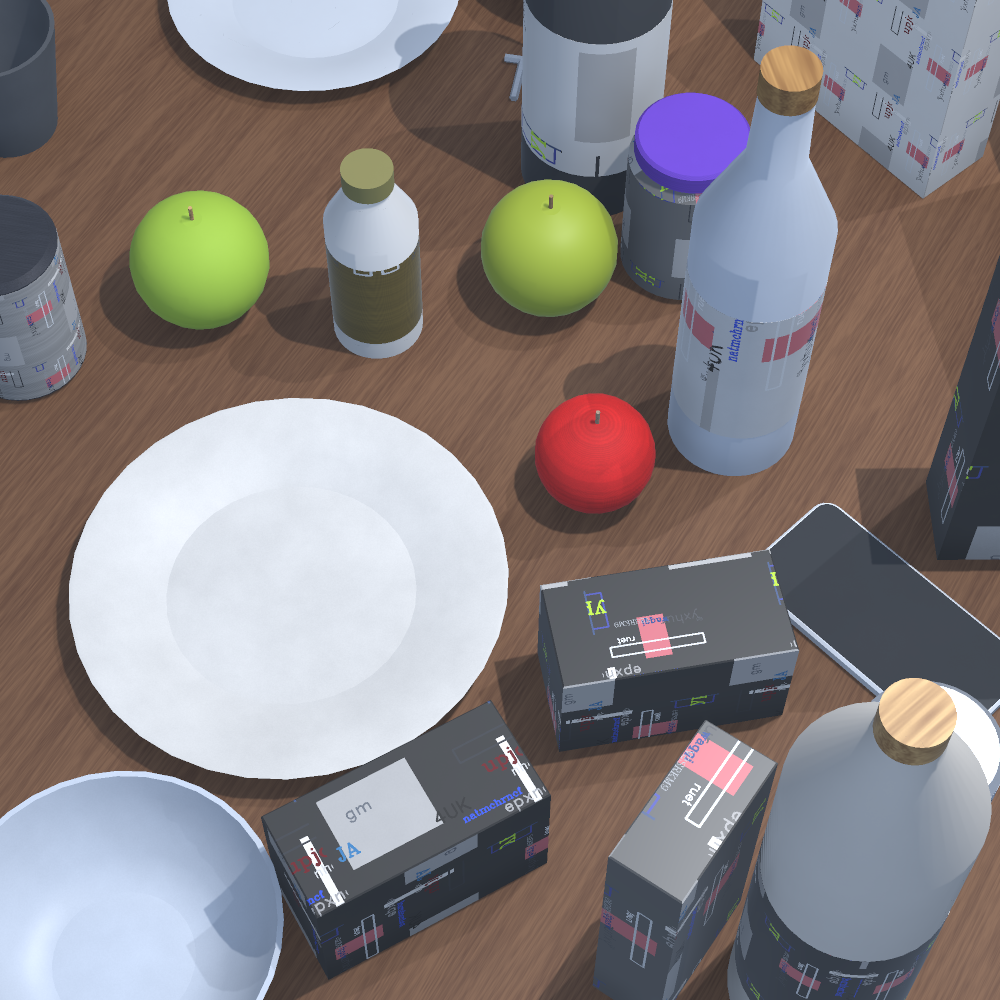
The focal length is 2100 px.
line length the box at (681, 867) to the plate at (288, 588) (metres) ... 0.352
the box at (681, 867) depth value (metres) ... 0.923
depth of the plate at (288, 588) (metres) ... 1.189
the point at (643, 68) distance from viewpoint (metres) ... 1.238
